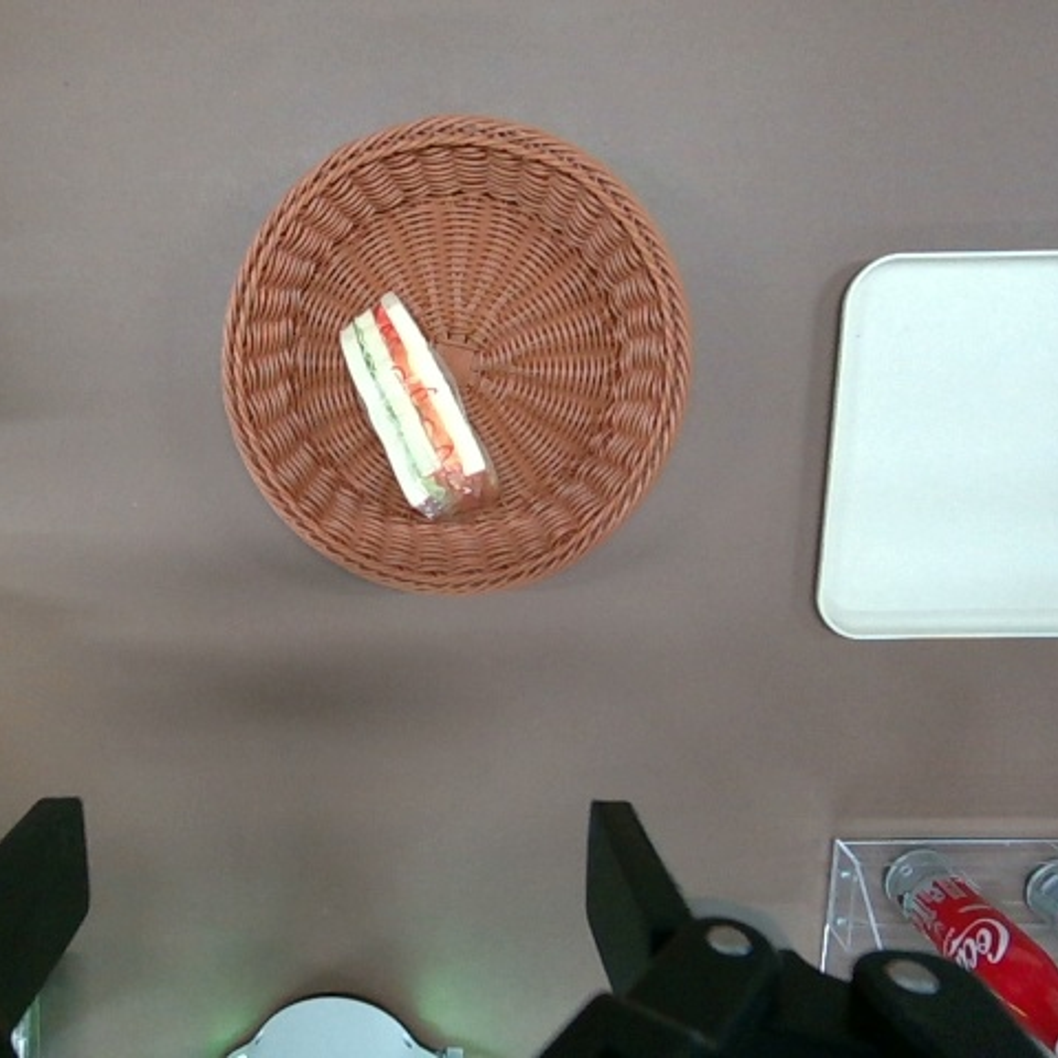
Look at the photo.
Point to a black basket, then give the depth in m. not in frame
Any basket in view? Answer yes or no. yes
